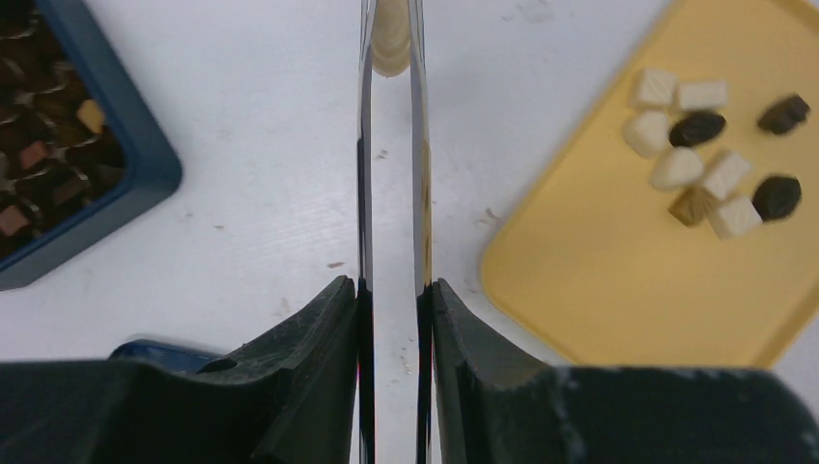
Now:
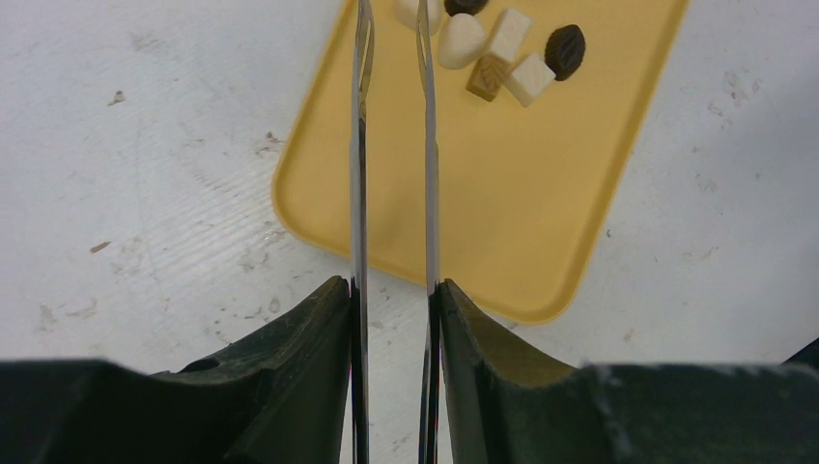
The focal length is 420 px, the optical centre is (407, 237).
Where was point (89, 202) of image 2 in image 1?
[338, 228]
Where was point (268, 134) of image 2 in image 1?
[488, 210]
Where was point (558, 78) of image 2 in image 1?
[765, 222]
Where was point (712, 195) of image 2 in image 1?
out of view
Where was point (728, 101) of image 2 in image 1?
out of view
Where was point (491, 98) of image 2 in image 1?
[690, 224]
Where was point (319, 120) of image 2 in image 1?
[532, 208]
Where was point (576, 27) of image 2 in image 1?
[794, 181]
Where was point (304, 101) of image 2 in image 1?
[528, 192]
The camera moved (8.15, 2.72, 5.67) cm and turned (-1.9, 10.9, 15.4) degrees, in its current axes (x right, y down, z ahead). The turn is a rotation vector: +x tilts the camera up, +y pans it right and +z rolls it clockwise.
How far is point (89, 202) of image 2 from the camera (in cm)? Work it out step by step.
Match in image 1: (338, 228)
Lens distortion: small
Without the rotation = (338, 228) rotated by (1.9, -10.9, -15.4) degrees = (251, 244)
Disparity in x = 251 − 89 = 162 px
Pixels from centre = 251 − 407 = -156 px
Depth = (focal length × move right − pixels from centre × move ahead) / disparity = (420 × 8.15 − (-156) × 5.67) / 162 = (3423 − (-884.52)) / 162 = 4307.52 / 162 = 26.6 cm
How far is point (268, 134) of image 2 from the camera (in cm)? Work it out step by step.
Match in image 1: (488, 210)
Lens distortion: small
Without the rotation = (488, 210) rotated by (1.9, -10.9, -15.4) degrees = (396, 187)
Disparity in x = 396 − 268 = 128 px
Pixels from centre = 396 − 407 = -11 px
Depth = (focal length × move right − pixels from centre × move ahead) / disparity = (420 × 8.15 − (-11) × 5.67) / 128 = (3423 − (-62.37)) / 128 = 3485.37 / 128 = 27.2 cm
